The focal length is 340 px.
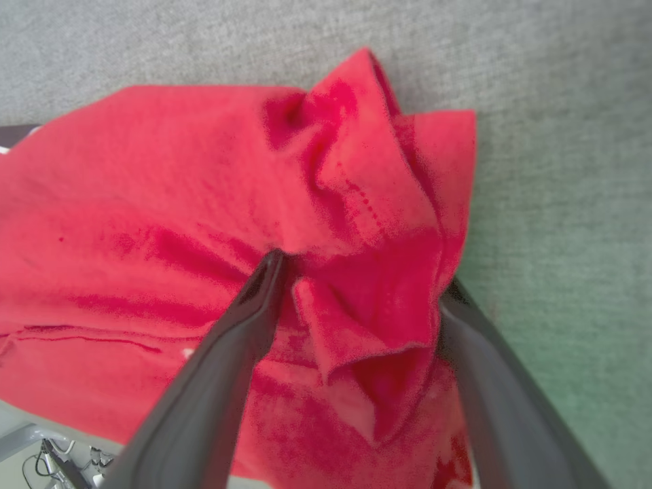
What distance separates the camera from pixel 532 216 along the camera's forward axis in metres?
0.076

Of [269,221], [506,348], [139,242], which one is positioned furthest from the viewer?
[139,242]

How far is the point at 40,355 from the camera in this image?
0.170 meters

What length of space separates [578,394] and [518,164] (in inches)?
2.54

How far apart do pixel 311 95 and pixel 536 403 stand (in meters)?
0.084

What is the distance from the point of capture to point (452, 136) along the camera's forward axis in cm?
7.7

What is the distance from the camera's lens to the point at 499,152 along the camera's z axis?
0.248 feet

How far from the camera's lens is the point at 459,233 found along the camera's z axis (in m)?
0.082

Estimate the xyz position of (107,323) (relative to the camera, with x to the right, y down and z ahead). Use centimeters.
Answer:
(-8.8, 3.2, 13.7)

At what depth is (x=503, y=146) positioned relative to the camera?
0.245 feet

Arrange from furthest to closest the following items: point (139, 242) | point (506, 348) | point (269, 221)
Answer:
point (139, 242) → point (269, 221) → point (506, 348)

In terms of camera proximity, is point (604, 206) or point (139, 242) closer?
point (604, 206)

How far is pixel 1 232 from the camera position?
0.477 ft

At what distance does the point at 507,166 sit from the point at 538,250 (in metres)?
0.022

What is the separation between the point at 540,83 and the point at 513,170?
0.019 metres

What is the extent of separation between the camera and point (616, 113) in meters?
0.065

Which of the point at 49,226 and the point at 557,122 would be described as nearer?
the point at 557,122

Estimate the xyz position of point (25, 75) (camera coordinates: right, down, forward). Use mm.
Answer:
(-121, -68, 134)

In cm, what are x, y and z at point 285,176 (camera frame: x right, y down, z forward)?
(-1.0, -1.7, 8.4)

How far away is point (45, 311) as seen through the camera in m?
0.151

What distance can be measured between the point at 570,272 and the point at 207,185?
9.7 centimetres

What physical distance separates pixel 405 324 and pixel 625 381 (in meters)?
0.058

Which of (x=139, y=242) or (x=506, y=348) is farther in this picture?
(x=139, y=242)
